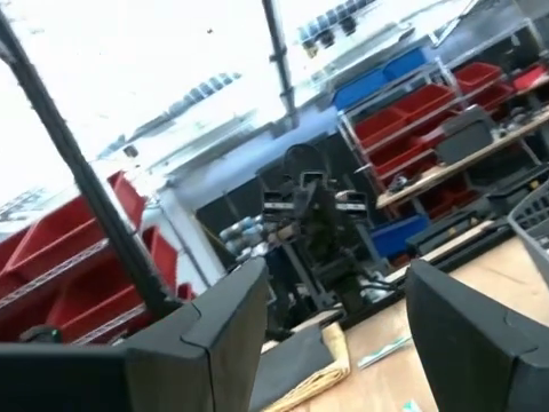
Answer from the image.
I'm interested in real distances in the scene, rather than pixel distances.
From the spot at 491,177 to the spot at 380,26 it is 2.23 metres.
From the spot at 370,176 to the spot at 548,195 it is 3.66 metres.
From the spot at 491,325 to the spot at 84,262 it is 1.84 metres.
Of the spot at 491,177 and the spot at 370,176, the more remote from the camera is the spot at 370,176.
